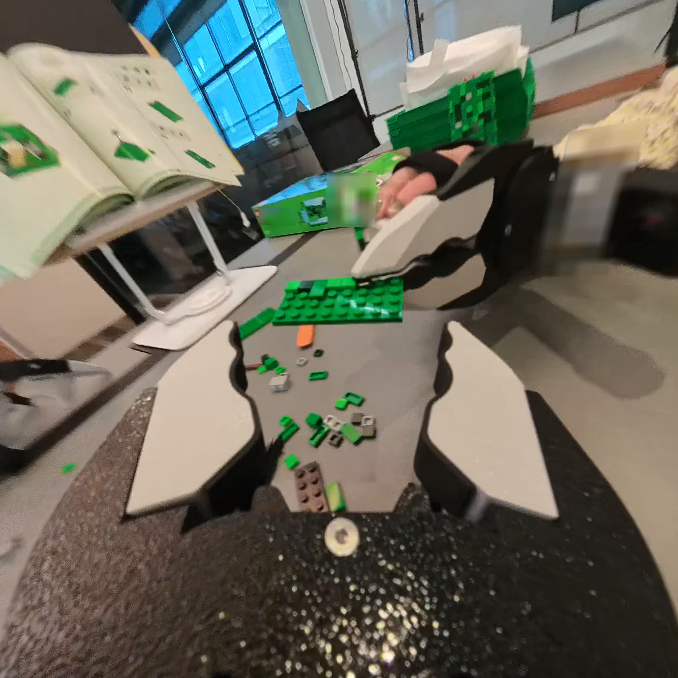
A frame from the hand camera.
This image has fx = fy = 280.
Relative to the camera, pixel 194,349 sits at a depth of 10 centimetres.
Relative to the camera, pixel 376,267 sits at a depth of 14 centimetres.
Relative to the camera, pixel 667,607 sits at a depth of 5 centimetres.
